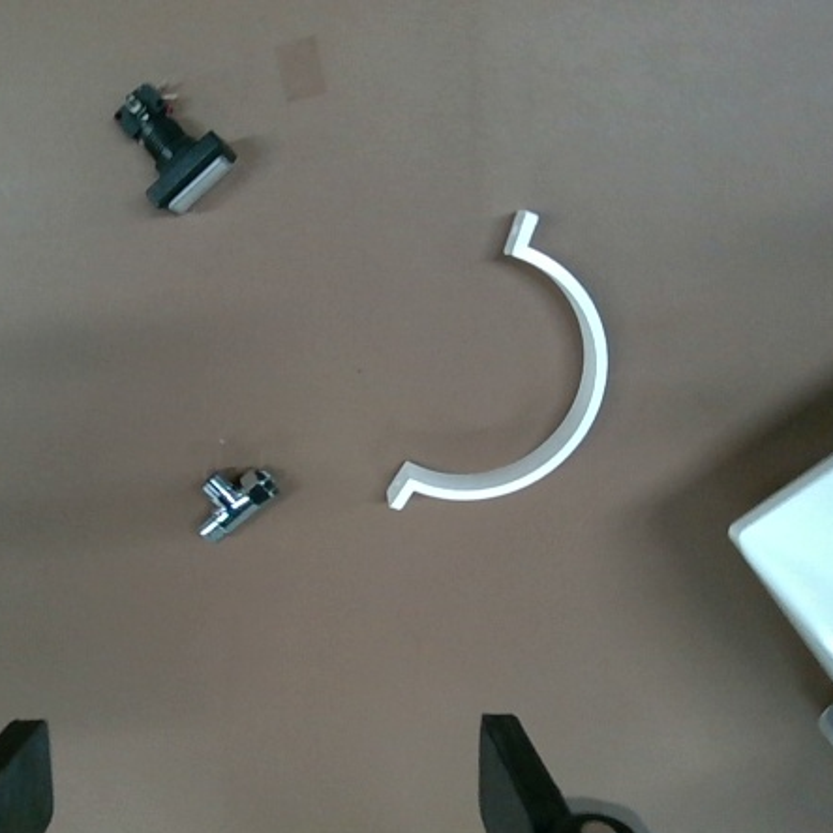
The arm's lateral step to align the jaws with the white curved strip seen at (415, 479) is 2.9in right.
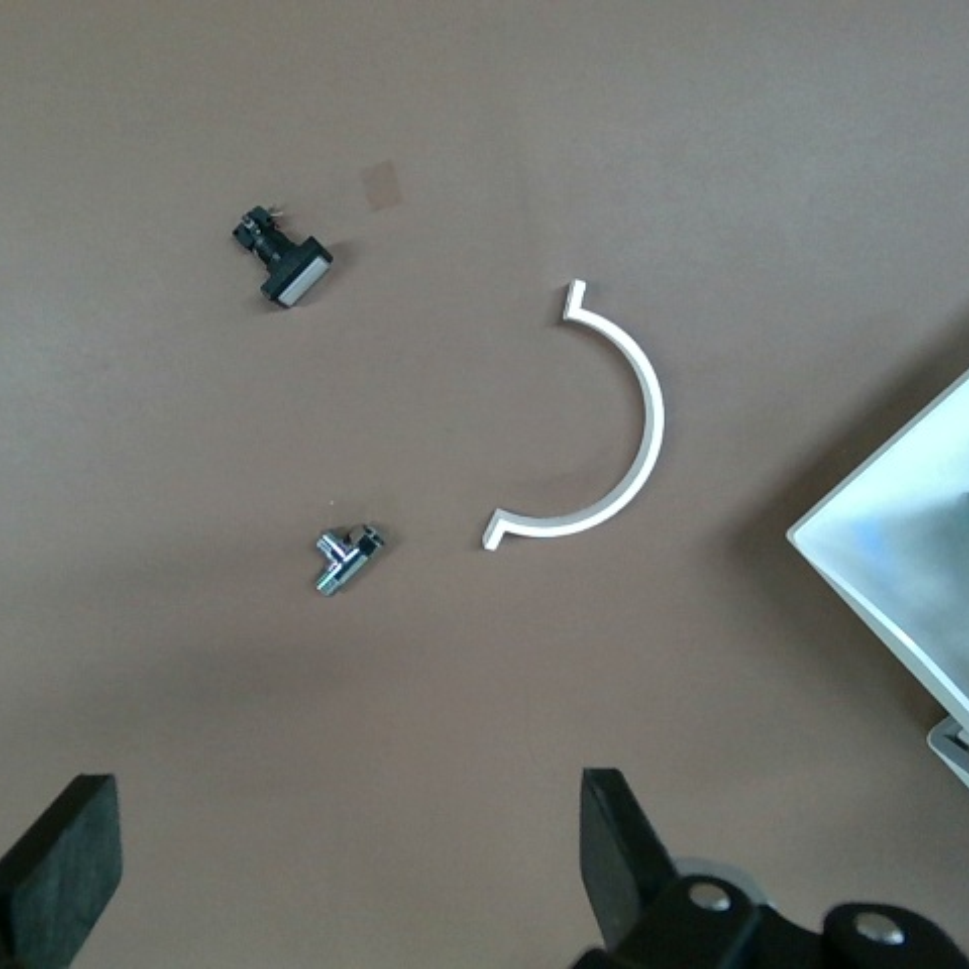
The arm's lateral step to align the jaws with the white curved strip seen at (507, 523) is 3.2in right.
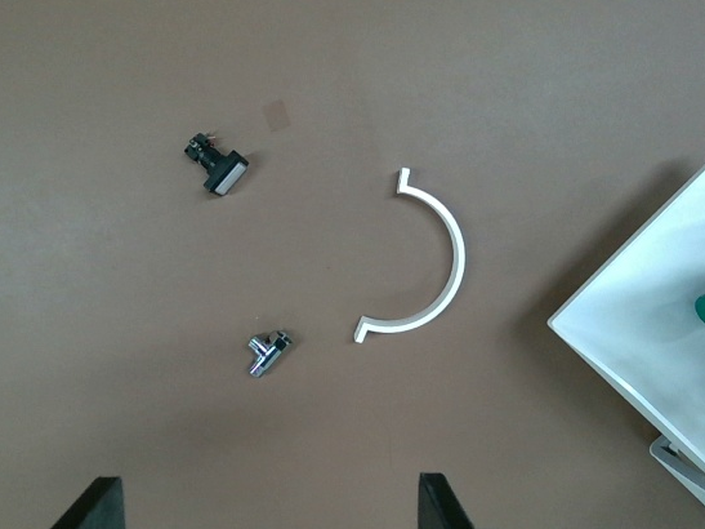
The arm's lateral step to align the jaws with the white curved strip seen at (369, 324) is 3.1in right.
